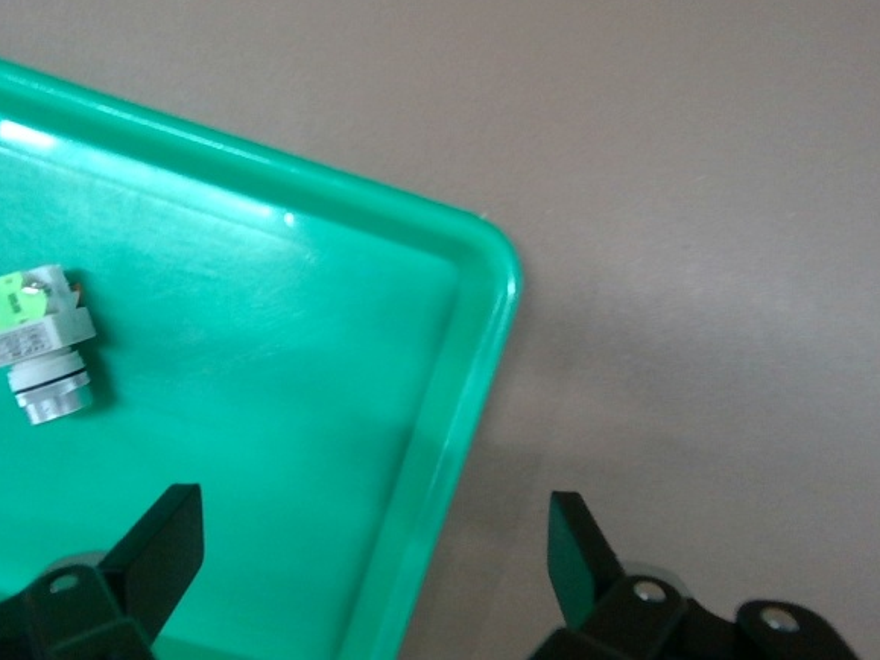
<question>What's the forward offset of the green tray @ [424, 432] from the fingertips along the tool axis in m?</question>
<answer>0.101 metres</answer>
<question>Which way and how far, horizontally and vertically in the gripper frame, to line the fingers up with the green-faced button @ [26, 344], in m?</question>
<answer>0.144 metres to the left, 0.039 metres up</answer>
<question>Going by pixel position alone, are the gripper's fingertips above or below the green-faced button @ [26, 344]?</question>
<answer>below</answer>
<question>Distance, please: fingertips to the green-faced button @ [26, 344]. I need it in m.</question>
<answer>0.165 metres</answer>
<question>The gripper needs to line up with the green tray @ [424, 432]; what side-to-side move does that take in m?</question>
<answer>0.015 metres to the right</answer>
